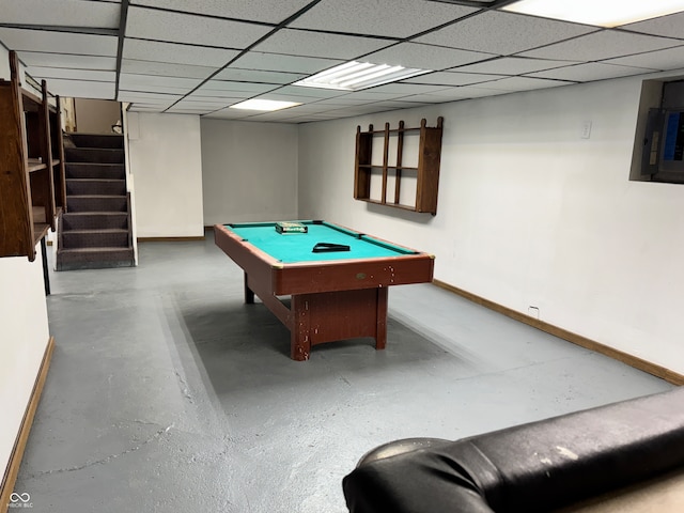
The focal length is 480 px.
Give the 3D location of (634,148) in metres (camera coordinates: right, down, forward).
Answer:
(2.10, -0.78, 3.44)

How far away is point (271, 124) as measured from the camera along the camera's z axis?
945 cm

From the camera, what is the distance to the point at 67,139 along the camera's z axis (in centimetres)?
709

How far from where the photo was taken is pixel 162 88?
4.54m

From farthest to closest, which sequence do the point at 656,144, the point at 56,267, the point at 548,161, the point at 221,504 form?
the point at 56,267 > the point at 548,161 > the point at 656,144 > the point at 221,504

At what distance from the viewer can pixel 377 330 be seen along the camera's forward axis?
12.3ft

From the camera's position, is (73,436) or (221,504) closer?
(221,504)

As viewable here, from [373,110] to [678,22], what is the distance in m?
4.60

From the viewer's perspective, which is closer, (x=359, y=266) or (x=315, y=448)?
(x=315, y=448)

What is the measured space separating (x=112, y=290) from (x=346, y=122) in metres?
4.43

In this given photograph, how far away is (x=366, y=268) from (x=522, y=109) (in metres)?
2.33

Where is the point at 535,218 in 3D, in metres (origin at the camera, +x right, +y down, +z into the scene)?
(1.74, -0.34, 4.29)

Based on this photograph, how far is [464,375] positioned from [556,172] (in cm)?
197

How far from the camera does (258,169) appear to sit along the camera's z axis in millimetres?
9523

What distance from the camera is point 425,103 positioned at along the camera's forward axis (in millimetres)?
5496

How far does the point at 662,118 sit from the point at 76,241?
6.44m

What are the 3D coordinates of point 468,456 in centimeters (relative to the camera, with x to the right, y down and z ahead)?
(27, 43, 103)

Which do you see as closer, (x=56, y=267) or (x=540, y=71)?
(x=540, y=71)

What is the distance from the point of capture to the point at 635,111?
3.41m

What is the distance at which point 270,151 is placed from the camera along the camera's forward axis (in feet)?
31.4

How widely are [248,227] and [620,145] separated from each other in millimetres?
3399

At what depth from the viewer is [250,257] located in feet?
11.7

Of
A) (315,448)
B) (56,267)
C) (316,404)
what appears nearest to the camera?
(315,448)
